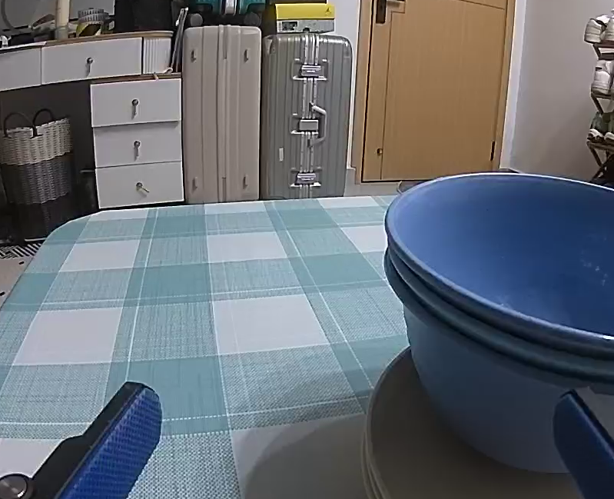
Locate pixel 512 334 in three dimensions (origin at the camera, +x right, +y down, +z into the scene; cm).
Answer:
(6.7, 2.8, 14.1)

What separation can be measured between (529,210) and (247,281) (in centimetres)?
29.3

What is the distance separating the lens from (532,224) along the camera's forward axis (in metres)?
0.28

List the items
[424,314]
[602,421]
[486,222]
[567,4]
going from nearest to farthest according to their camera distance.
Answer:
1. [602,421]
2. [424,314]
3. [486,222]
4. [567,4]

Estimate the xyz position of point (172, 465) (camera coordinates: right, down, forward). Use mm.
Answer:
(-83, 128, 253)

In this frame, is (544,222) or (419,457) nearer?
(419,457)

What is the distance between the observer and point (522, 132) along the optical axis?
3087mm

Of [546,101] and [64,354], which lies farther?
[546,101]

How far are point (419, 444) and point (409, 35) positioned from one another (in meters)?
2.90

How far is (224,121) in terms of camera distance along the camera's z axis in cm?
196.0

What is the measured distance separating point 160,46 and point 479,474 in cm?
204.2

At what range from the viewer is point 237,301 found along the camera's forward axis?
0.44 metres

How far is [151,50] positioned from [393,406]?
198.4 centimetres

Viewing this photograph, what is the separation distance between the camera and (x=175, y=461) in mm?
256

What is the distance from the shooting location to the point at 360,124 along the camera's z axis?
2.79m

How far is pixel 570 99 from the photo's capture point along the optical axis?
2567mm

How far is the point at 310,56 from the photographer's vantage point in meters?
1.96

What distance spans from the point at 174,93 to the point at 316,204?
1429 mm

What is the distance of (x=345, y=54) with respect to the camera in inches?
78.98

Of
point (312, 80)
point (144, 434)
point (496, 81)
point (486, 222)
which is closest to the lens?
point (144, 434)

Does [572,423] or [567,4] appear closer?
[572,423]

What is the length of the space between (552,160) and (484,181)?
118.64 inches

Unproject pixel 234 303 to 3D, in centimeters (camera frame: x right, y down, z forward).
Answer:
(-6.9, 5.0, 43.9)
